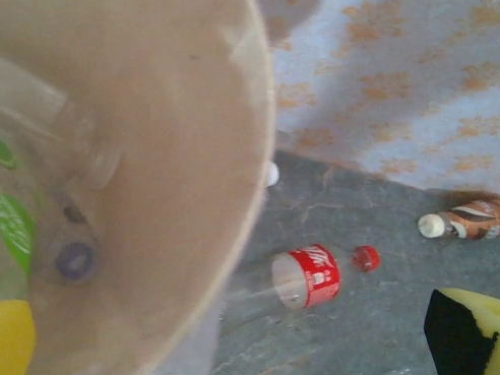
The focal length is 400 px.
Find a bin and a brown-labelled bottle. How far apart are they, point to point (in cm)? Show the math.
Bin: pixel (129, 10), depth: about 23.4 cm
Brown-labelled bottle: pixel (495, 216), depth: about 57.8 cm
Offset across the image: about 48.4 cm
Depth offset = 57.8 - 23.4 = 34.4 cm
Straight-line distance = sqrt(offset across the image^2 + depth offset^2) = sqrt(48.4^2 + 34.4^2) = 59.4 cm
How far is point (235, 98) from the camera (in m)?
0.177
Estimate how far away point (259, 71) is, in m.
0.161
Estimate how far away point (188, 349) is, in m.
0.124
